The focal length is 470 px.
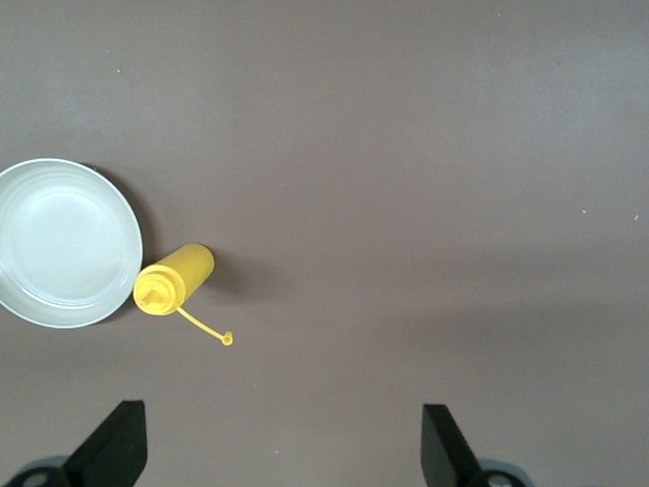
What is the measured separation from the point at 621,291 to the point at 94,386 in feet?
2.21

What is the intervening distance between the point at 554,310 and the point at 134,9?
61.0 centimetres

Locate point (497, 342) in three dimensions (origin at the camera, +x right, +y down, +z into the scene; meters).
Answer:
(0.217, 0.124, 0.595)

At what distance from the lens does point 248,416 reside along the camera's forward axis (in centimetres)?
60.6

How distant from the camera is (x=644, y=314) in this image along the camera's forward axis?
59.3 cm

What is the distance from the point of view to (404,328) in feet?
1.93

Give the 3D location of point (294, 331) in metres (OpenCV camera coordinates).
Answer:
(-0.037, 0.109, 0.586)

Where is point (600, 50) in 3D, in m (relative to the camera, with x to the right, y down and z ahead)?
(0.316, -0.221, 0.538)

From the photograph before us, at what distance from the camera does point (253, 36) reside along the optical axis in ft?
1.73

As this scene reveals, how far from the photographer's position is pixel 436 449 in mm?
128

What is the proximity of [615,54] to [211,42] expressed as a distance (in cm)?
46.0

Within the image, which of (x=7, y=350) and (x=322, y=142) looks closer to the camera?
(x=322, y=142)

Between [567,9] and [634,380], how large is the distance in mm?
465

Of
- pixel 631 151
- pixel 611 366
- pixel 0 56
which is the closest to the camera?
pixel 0 56

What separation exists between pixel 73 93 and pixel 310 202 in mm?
298

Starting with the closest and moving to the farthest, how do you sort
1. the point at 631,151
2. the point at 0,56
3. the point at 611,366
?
the point at 0,56
the point at 631,151
the point at 611,366

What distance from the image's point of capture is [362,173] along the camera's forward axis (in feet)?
1.82

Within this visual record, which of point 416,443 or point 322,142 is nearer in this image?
point 322,142

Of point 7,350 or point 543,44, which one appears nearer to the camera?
point 543,44

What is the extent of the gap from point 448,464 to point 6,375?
0.65m

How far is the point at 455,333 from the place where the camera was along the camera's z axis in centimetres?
59.2

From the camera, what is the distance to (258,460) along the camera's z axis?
2.025 feet

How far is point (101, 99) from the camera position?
53.4 cm
